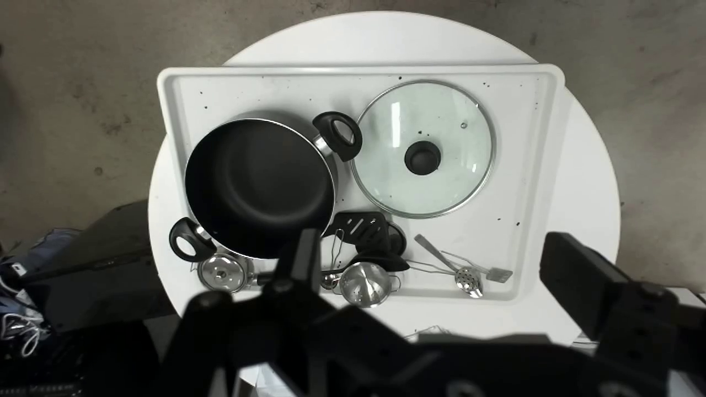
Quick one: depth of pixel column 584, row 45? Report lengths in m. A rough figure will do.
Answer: 1.29 metres
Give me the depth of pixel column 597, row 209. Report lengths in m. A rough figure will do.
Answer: 0.73 metres
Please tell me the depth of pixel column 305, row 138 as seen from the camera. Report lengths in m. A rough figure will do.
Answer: 0.60 metres
